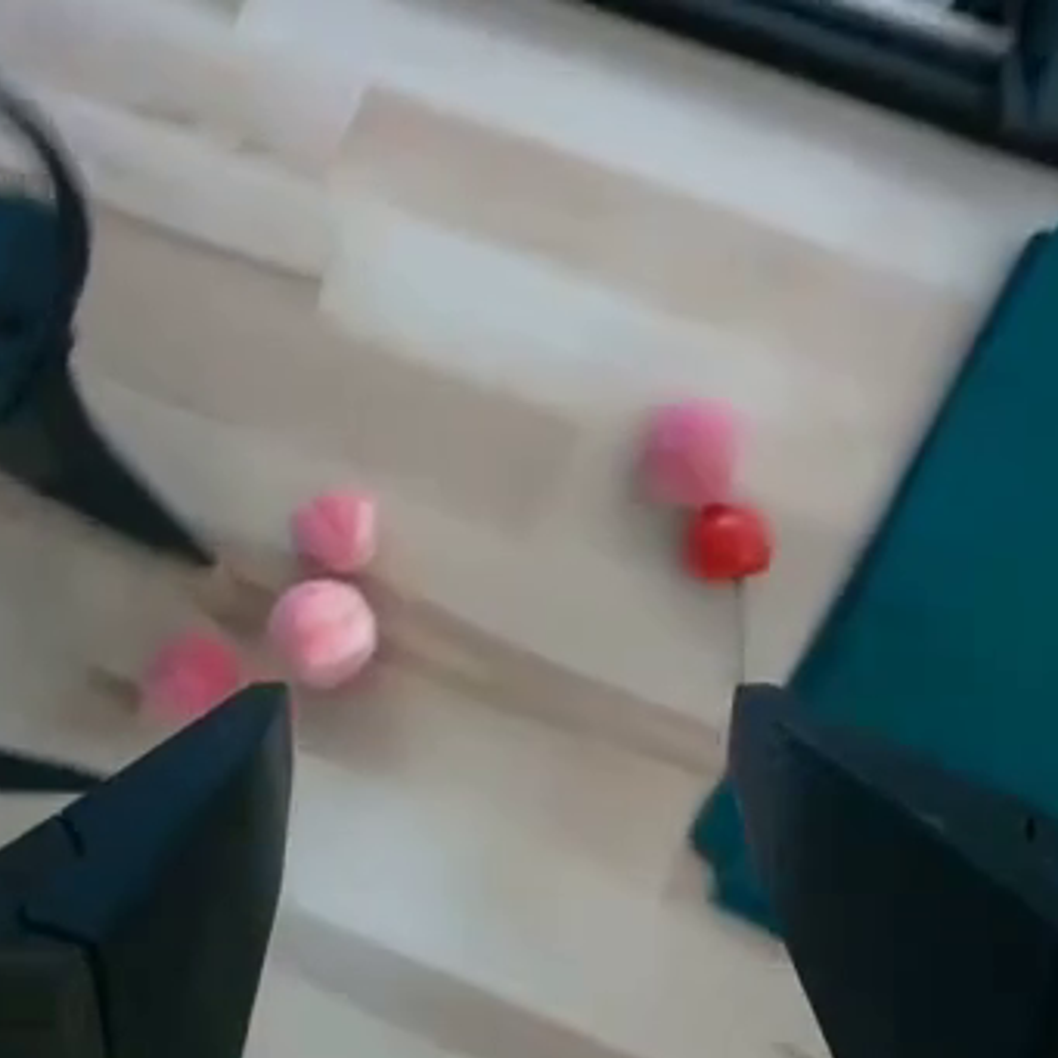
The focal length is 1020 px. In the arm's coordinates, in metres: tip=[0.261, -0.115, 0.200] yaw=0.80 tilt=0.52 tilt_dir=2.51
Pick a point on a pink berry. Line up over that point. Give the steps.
Pink berry: pixel (318, 622)
Where the gripper would land: (534, 720)
Gap right in the picture: about -0.063 m
Gap up in the picture: about 0.028 m
Picture right, in the arm's axes = (cos(yaw), sin(yaw)) = (cos(0.80), sin(0.80)) = (0.697, 0.717)
Picture up, in the arm's axes = (-sin(yaw), cos(yaw)) = (-0.717, 0.697)
Move = gap right * picture right + gap up * picture up = -0.063 * (0.697, 0.717) + 0.028 * (-0.717, 0.697) = (-0.064, -0.026) m
New position = tip + move = (0.261, -0.115) + (-0.064, -0.026) = (0.197, -0.141) m
Length of the move = sqrt((-0.064)^2 + (-0.026)^2) = 0.069 m
Lined up before moving (within 0.02 m)? 0.069 >= 0.02, so no
